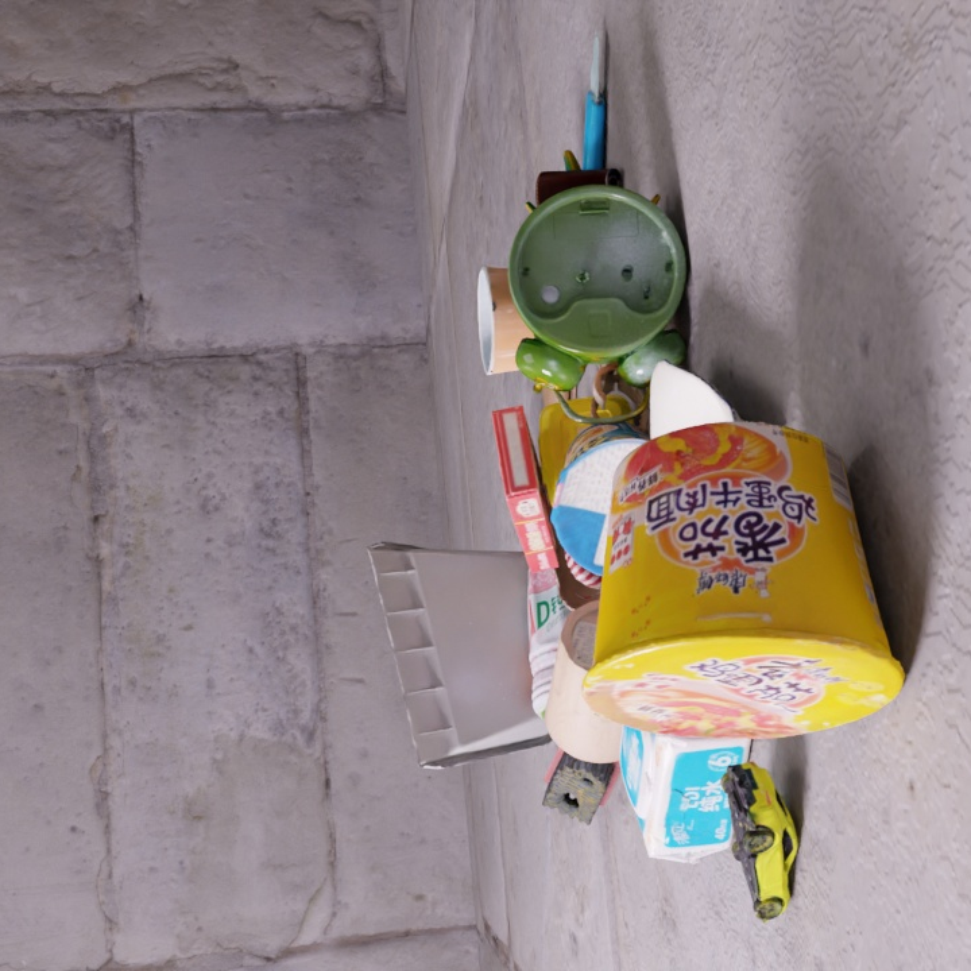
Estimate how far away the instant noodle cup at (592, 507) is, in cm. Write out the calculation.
Endpoints: (626, 424), (580, 568)
Physical span ≈ 10.6 cm
Span in pixels = √((626 − 580)² + (568 − 424)²) = 151 px
Focal length ≈ 1240 px
Depth = focal length × physical span / span in pixels = 1240 × 10.6 / 151 = 87.0 cm
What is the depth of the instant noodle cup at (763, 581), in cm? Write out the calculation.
Endpoints: (585, 675), (904, 673)
Physical span ≈ 14.4 cm
Span in pixels = √((904 − 585)² + (675 − 673)²) = 319 px
Depth = focal length × physical span / span in pixels = 1240 × 14.4 / 319 = 56.0 cm
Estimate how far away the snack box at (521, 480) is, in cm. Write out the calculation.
Endpoints: (504, 408), (542, 571)
Physical span ≈ 13.1 cm
Span in pixels = √((542 − 504)² + (571 − 408)²) = 167 px
Depth = focal length × physical span / span in pixels = 1240 × 13.1 / 167 = 97.3 cm
